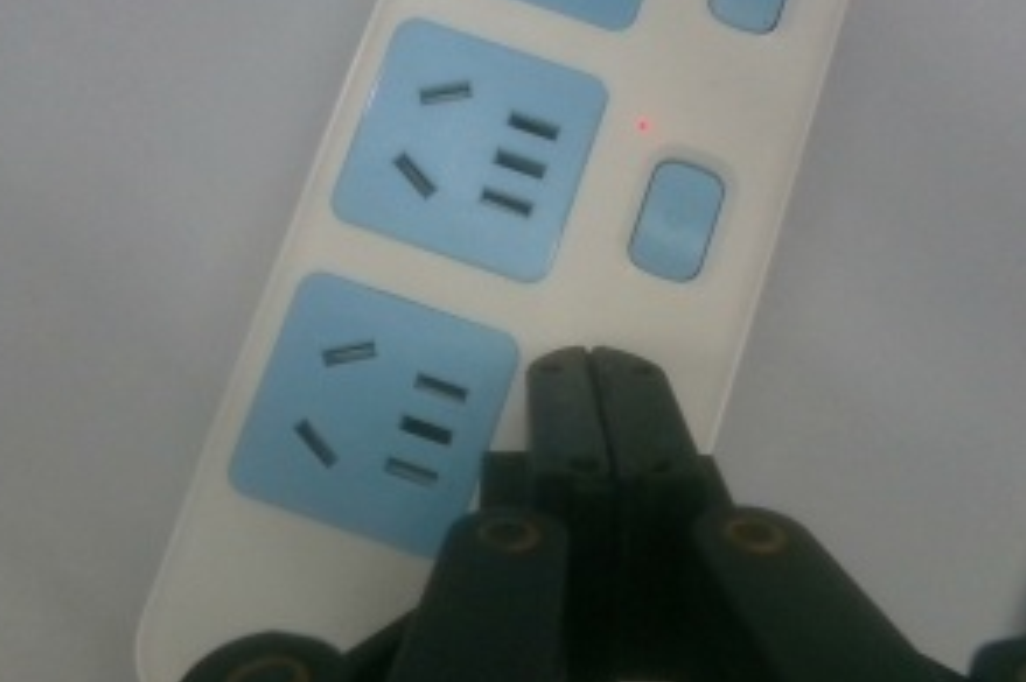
Prompt: I'd like to know the width of the blue switch. Use a full sentence.
Response: In reality, the blue switch is 1.1 centimetres wide.

Prompt: If I'm looking through this camera, how far away is the small red light? Use a full sentence.
Response: The camera sees the small red light at a depth of 11.6 centimetres.

Prompt: I'd like the real length of the blue switch, please. Use a full sentence.
Response: The estimated length of the blue switch is 1.8 centimetres.

